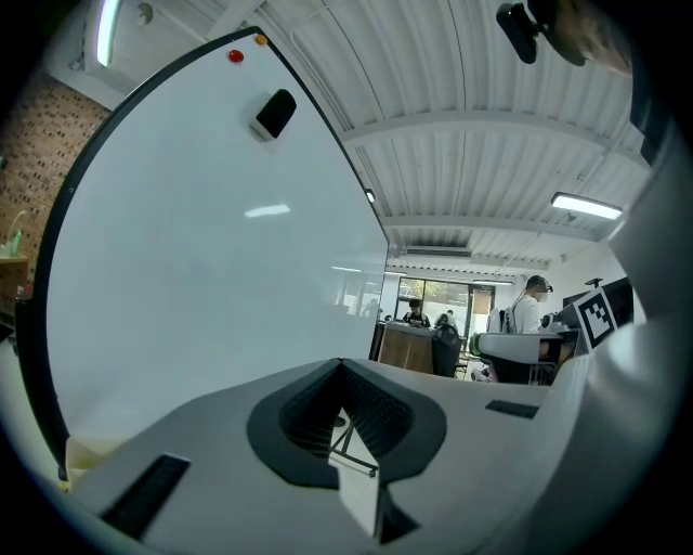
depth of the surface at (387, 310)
The depth is 4.614 metres.
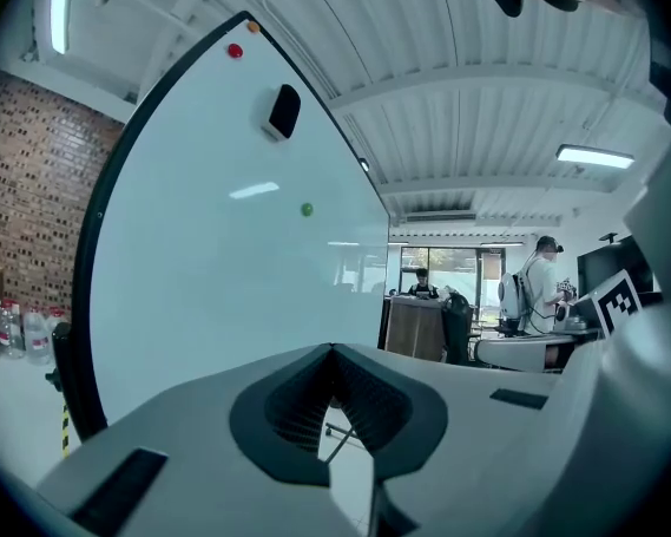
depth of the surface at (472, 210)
The depth is 3.009 metres.
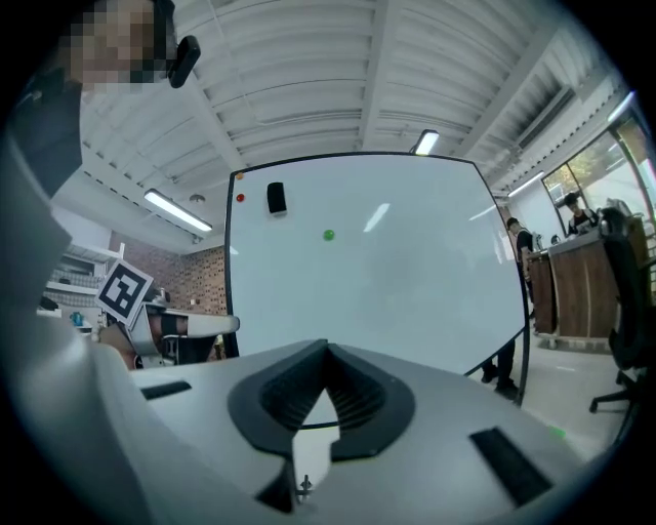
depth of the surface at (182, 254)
The depth is 2.789 metres.
